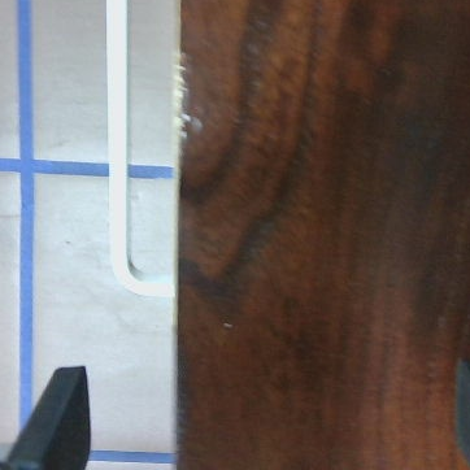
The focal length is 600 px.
<question>Is the white handle at column 142, row 282 inside 560 millimetres of the manipulator's finger tips? True or false?</question>
<answer>True</answer>
